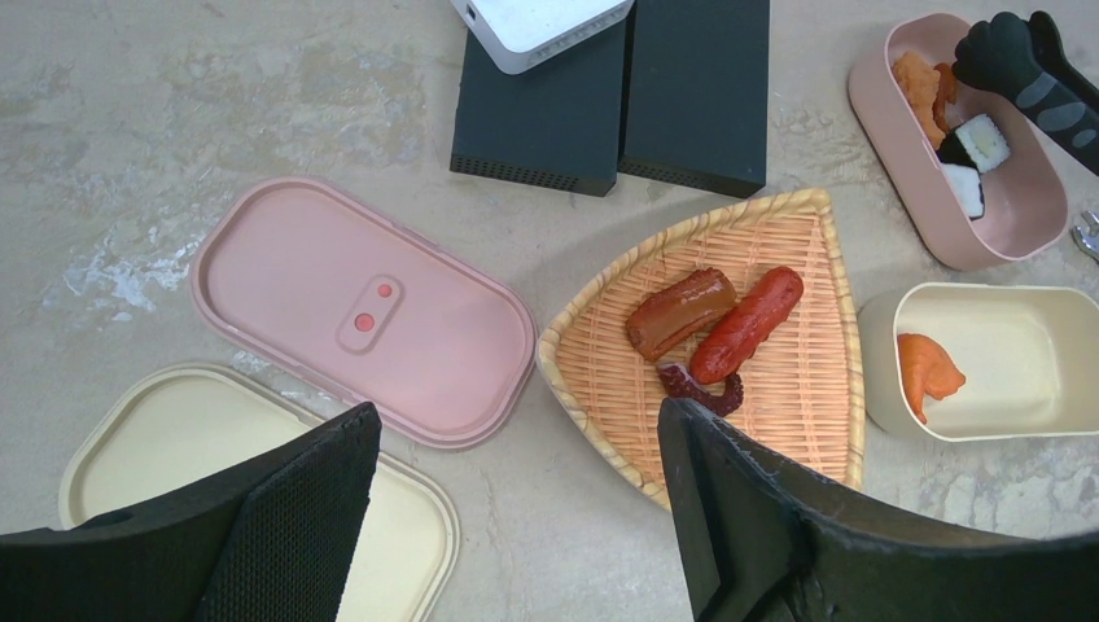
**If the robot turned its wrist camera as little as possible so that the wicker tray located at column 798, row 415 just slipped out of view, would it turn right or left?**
left

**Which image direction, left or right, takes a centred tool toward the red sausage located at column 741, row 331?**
right

